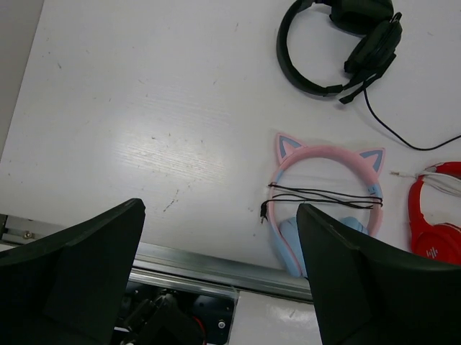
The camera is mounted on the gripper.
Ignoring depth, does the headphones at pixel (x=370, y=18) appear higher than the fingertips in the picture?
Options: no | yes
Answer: yes
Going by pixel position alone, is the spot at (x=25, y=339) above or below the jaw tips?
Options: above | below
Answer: below
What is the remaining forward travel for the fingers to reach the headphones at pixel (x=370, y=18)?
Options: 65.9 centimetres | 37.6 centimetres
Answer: 37.6 centimetres
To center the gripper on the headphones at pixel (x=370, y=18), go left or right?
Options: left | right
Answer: right
